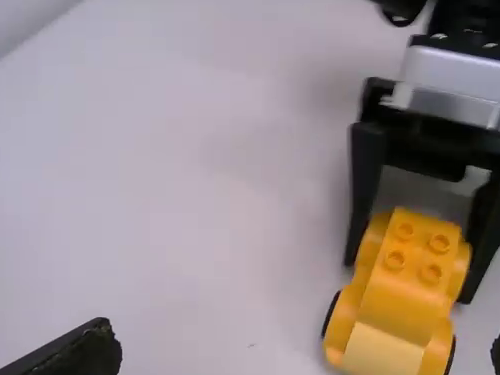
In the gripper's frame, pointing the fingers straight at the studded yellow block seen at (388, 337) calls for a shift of 3.7 centimetres right and 5.6 centimetres down.
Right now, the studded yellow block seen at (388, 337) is 8.9 centimetres from the gripper tips.
